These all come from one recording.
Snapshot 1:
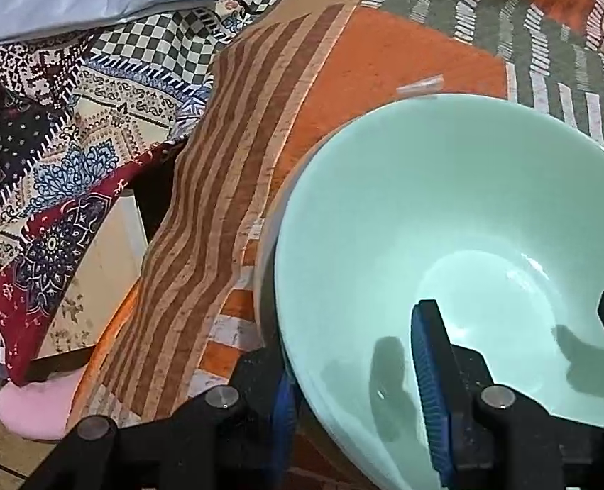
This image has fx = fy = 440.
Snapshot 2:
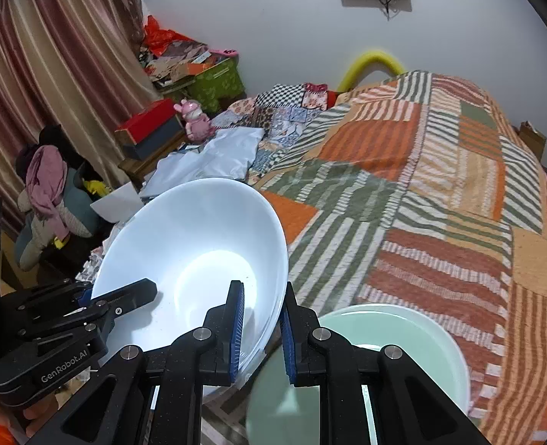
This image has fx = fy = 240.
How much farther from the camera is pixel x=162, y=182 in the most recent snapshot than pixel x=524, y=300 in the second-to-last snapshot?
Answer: 590 mm
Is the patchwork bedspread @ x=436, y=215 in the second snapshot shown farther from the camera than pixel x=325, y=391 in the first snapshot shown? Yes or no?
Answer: Yes
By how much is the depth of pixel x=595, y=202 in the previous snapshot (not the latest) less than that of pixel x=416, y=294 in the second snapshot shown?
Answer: 70 mm
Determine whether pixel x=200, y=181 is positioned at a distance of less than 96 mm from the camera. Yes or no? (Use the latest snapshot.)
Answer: No
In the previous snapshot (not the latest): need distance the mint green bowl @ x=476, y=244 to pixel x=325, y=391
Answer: 94 mm
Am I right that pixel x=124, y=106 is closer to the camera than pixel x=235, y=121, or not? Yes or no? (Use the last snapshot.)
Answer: No
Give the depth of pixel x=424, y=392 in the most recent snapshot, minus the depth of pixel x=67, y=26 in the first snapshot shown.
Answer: -382 mm
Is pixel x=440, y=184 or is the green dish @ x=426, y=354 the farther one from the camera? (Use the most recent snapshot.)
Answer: Pixel x=440, y=184
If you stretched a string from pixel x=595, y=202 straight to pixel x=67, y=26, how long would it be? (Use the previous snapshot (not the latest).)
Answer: 553 mm
